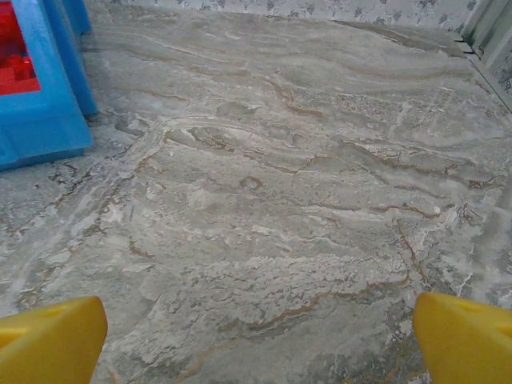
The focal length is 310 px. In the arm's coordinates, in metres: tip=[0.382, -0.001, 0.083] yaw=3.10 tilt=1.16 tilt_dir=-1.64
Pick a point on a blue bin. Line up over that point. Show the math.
Blue bin: pixel (43, 126)
Going straight down, the gripper lands at: (251, 362)
Offset right in the picture ≈ -0.115 m
Offset up in the picture ≈ 0.104 m
Picture right, in the arm's axes = (cos(yaw), sin(yaw)) = (cos(3.10), sin(3.10)) = (-0.999, 0.042)
Picture up, in the arm's axes = (-sin(yaw), cos(yaw)) = (-0.042, -0.999)
Move = offset right × picture right + offset up × picture up = -0.115 × (-0.999, 0.042) + 0.104 × (-0.042, -0.999) = (0.111, -0.109) m
Goal = tip + move = (0.382, -0.001) + (0.111, -0.109) = (0.493, -0.110) m
Length of the move = √(0.111² + (-0.109)²) = 0.156 m
Lined up before moving (within 0.02 m)? 0.156 ≥ 0.02, so no
